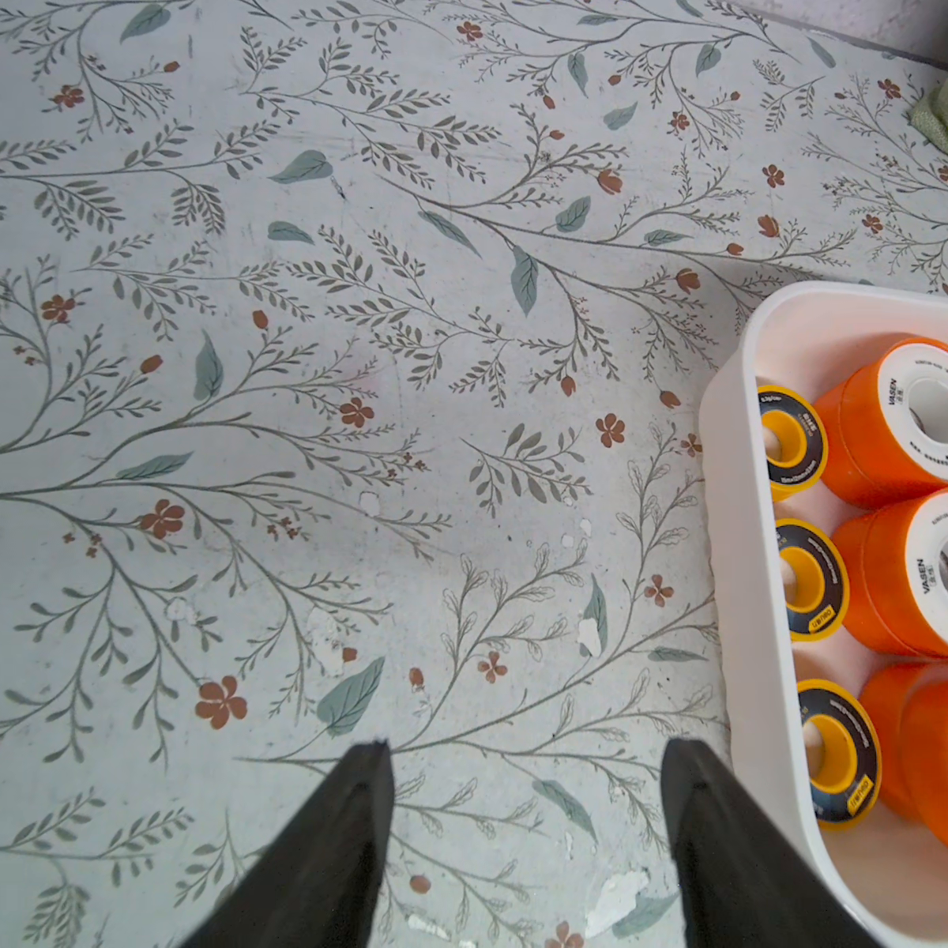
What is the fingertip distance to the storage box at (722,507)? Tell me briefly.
Something like 18cm.
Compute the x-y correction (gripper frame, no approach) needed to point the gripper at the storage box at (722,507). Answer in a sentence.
Go 8cm right and 4cm down.
